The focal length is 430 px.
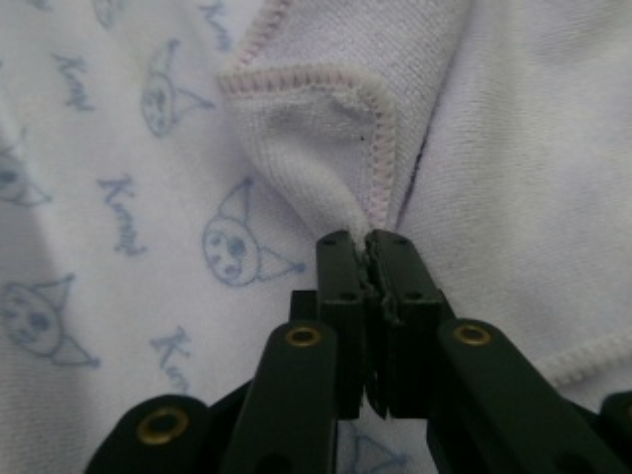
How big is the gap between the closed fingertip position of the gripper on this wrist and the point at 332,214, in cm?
2.7

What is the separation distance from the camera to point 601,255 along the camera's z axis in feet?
0.462

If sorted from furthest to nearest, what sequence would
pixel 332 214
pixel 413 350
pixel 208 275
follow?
1. pixel 208 275
2. pixel 332 214
3. pixel 413 350

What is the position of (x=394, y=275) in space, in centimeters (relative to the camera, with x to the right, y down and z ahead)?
(1.6, 0.8, 9.0)

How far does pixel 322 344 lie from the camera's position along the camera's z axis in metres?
0.072

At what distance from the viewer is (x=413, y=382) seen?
0.267 ft

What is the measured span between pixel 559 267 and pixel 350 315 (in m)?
0.097

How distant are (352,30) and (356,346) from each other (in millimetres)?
101

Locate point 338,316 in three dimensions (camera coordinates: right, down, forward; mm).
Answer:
(4, 15, 81)

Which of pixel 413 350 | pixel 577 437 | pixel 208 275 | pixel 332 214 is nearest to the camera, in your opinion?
pixel 577 437

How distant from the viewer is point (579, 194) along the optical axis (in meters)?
0.152

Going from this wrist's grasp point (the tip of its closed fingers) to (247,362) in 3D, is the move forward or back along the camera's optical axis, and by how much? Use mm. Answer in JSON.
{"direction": "forward", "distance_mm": 33}

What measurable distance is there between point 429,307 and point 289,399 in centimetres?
3.3

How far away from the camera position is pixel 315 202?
0.135 m

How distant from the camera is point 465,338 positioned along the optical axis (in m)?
0.073

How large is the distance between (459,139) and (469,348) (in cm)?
9.5

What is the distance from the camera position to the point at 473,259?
0.456 ft

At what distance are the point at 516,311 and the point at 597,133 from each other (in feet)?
0.268

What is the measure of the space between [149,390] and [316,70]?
4.58 inches

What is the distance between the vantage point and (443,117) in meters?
0.150

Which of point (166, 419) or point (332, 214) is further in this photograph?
point (332, 214)

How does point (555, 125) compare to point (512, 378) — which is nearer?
point (512, 378)

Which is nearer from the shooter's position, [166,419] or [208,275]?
[166,419]

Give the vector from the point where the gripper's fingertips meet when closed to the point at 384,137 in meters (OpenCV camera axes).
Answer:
(0.010, -0.037, 0.020)

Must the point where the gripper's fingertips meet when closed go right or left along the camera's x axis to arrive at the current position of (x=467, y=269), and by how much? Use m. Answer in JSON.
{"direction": "right", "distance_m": 0.038}

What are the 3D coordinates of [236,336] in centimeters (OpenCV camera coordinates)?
(-2.8, 3.5, 15.3)

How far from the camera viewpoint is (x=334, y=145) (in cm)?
13.7
